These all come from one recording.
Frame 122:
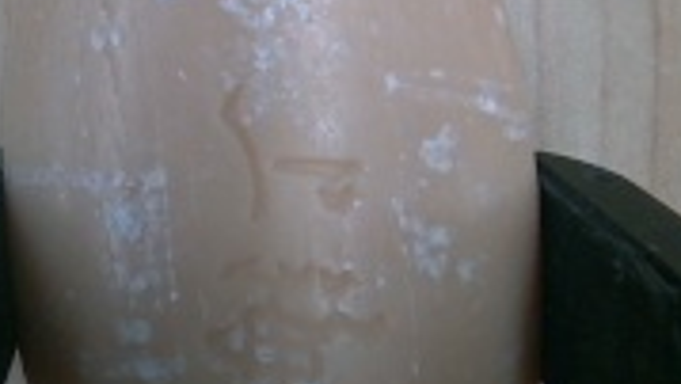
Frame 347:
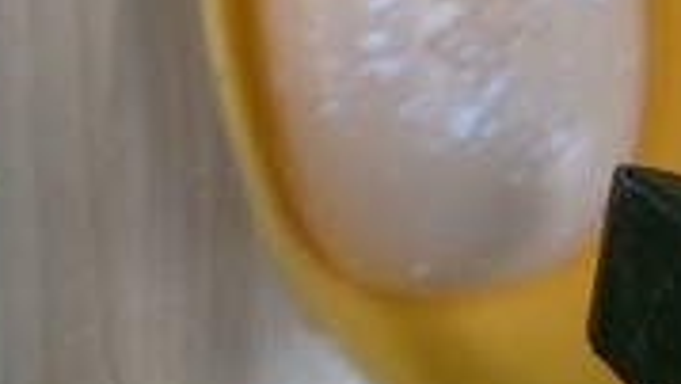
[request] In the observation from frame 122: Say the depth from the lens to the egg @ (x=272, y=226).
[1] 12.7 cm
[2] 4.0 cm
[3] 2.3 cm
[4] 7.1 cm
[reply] [4] 7.1 cm
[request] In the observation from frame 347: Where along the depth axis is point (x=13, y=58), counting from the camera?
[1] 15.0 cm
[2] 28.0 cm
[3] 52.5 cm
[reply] [1] 15.0 cm
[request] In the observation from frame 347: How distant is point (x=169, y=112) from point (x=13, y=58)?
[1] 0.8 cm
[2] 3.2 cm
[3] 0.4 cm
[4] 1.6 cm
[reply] [2] 3.2 cm
